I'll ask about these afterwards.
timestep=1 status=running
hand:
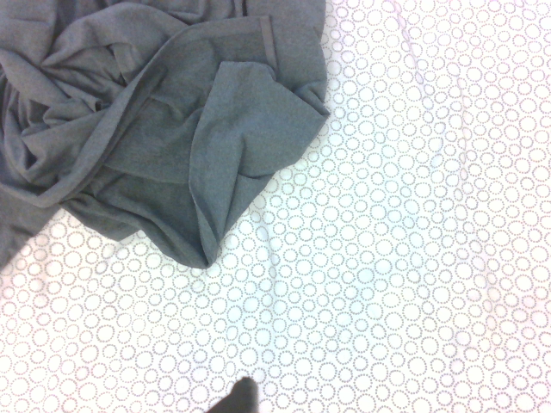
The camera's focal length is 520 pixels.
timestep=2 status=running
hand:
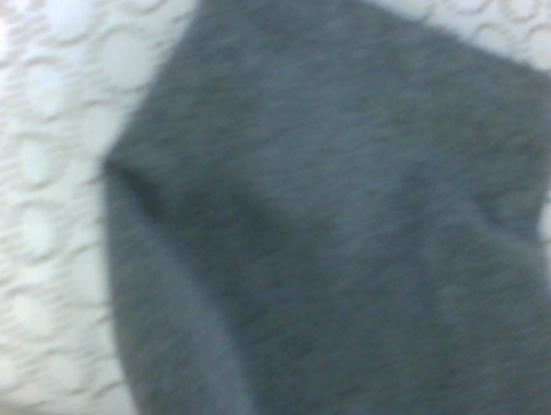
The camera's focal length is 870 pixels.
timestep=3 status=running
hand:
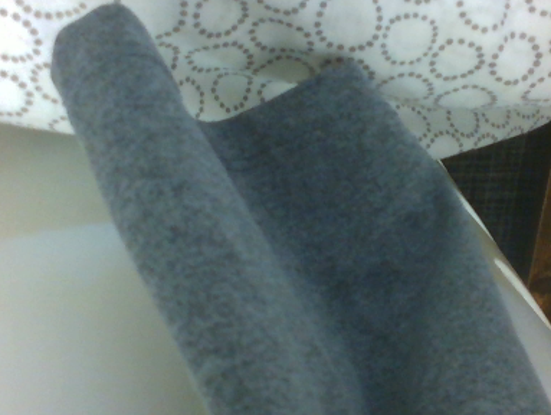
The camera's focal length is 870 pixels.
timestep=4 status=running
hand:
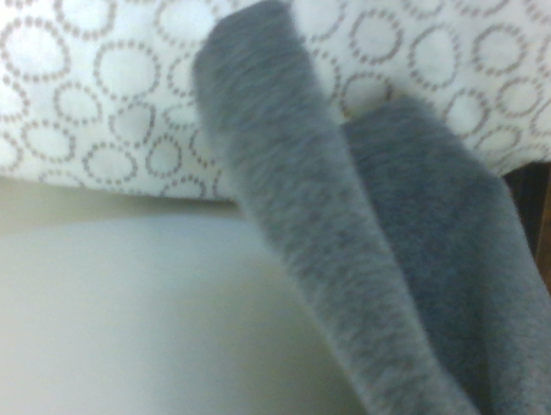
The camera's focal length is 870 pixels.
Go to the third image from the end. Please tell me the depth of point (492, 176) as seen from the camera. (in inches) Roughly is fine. Around 9 inches.
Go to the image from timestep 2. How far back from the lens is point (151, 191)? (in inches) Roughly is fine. Around 8 inches.
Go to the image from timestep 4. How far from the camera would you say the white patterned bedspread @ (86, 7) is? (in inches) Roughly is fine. Around 9 inches.
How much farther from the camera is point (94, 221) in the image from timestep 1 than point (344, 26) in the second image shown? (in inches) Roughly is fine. 10 inches.
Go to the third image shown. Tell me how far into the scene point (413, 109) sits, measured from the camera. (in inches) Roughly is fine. Around 10 inches.
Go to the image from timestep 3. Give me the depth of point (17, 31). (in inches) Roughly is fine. Around 8 inches.
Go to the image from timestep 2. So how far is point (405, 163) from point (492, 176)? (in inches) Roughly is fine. Around 1 inch.
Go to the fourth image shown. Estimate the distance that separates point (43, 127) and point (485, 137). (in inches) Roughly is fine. Around 5 inches.
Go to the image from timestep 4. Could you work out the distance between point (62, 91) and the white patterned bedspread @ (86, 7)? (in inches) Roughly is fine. Around 1 inch.
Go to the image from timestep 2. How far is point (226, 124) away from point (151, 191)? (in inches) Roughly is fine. Around 1 inch.
